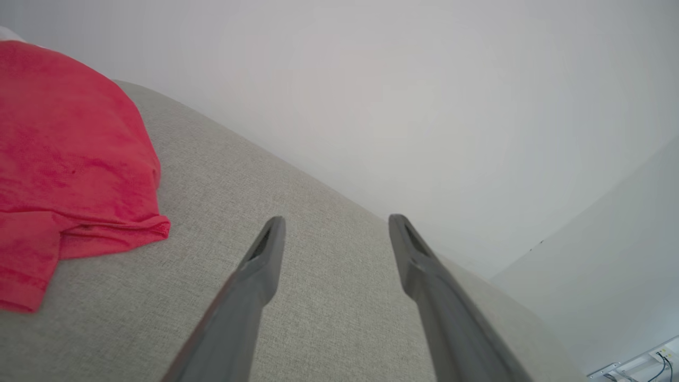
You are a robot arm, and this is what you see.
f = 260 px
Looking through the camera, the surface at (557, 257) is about 813 mm away.
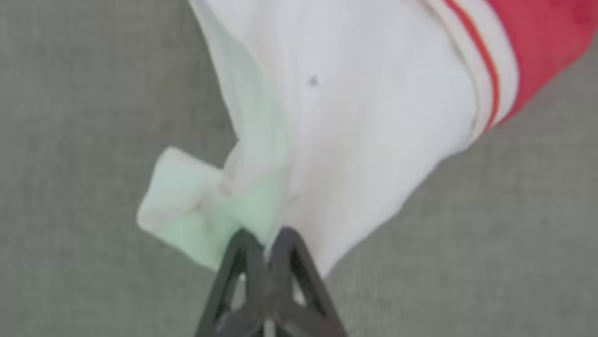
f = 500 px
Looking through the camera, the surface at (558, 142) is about 184 mm away.
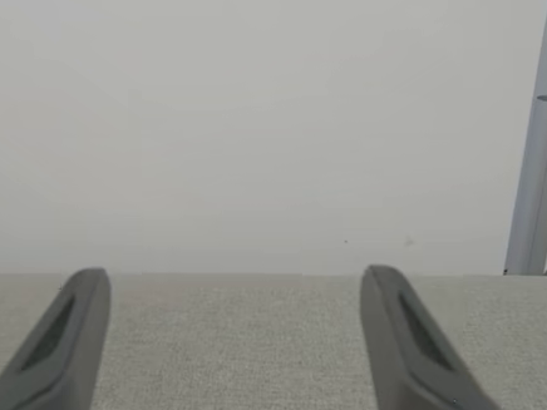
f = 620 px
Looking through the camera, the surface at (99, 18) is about 563 mm away.
